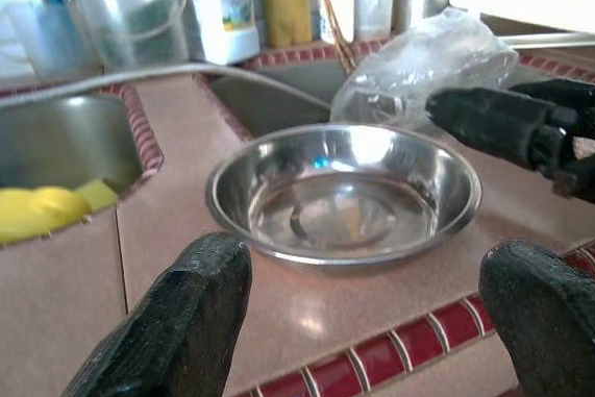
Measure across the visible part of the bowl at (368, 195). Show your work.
Physical span ~ 13.6 cm
Opposite edges: (207, 195), (480, 195)
Span in the image = 480 - 207 = 273 px
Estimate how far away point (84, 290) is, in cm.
19.6
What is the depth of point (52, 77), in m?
0.484
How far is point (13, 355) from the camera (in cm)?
16.5
